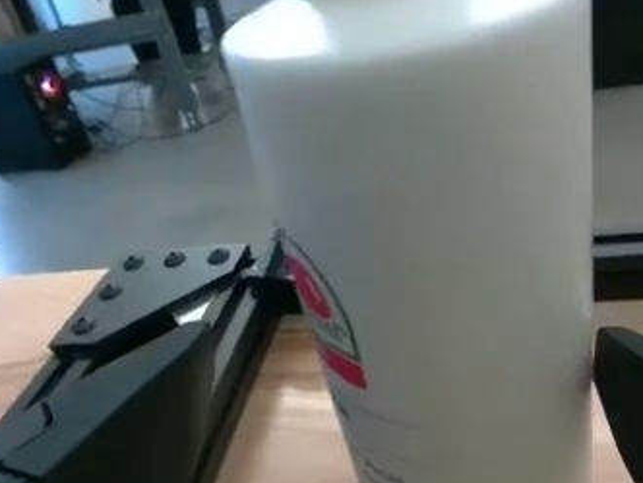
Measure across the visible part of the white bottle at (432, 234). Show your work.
True span ≈ 4.4 cm
Endpoints: (287, 234), (591, 234)
Apparent span = 591 - 287 = 304 px
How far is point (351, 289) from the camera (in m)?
0.09
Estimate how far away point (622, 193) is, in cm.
179.7
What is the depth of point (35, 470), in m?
0.06
